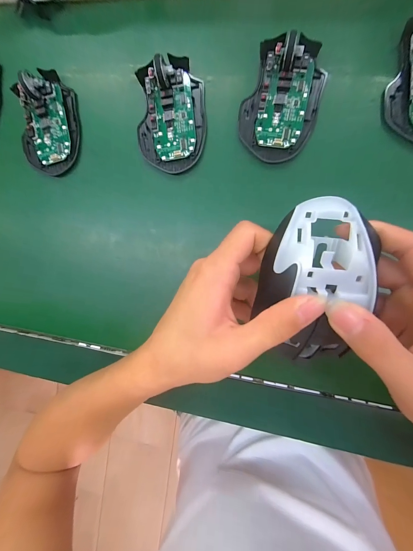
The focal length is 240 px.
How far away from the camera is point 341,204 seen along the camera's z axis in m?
0.149

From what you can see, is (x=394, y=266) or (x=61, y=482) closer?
(x=394, y=266)

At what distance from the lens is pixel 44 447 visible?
0.753ft

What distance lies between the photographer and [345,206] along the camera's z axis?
5.85 inches

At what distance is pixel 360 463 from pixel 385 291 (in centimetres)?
29.7

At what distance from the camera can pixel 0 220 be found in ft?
1.962

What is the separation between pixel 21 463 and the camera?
0.235 m

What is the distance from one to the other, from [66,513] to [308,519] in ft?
0.736

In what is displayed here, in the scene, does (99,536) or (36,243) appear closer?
(36,243)

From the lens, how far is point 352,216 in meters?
0.147

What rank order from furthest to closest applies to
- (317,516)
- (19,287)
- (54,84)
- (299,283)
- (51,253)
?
(51,253)
(19,287)
(54,84)
(317,516)
(299,283)

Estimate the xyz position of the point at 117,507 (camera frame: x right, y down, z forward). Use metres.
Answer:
(-0.418, 1.086, 1.123)

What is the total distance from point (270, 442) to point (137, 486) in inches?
49.35

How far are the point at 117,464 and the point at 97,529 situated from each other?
25.6 cm

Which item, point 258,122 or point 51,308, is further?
point 51,308

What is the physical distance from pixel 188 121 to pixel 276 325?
0.756ft

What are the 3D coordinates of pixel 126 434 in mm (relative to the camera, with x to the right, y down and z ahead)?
(-392, 782, 1178)

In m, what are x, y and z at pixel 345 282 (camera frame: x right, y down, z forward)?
(0.083, 0.004, 0.143)

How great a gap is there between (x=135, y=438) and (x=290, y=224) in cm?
138.9

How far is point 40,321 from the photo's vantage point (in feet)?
2.522

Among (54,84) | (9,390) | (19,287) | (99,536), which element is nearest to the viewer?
(54,84)

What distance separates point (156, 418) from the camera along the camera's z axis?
3.939 ft

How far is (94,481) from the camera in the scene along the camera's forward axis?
1125 millimetres
